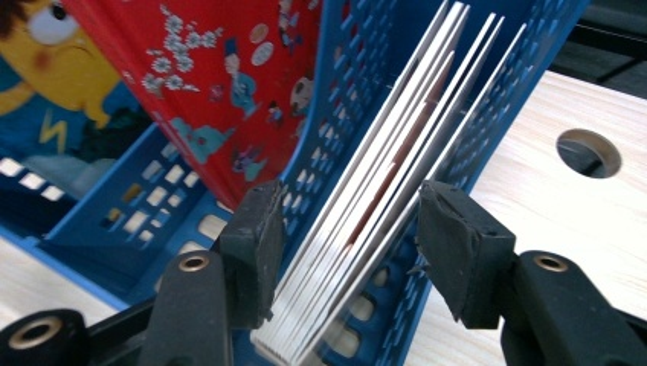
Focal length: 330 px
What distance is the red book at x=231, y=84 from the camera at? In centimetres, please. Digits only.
17.8
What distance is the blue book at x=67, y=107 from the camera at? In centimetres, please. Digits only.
19.3
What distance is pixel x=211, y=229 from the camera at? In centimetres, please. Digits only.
24.8
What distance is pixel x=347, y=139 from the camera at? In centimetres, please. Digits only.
26.0
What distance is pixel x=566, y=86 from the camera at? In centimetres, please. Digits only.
31.0
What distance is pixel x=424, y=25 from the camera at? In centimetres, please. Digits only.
25.0
